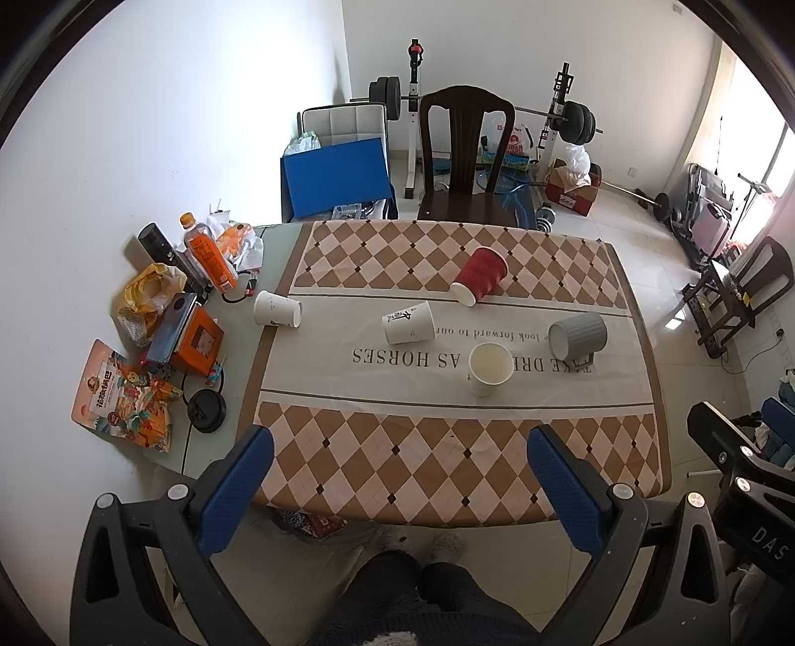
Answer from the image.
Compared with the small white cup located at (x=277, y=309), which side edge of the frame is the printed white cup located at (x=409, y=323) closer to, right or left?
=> right
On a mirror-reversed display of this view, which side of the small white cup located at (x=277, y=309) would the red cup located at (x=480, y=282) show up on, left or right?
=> left
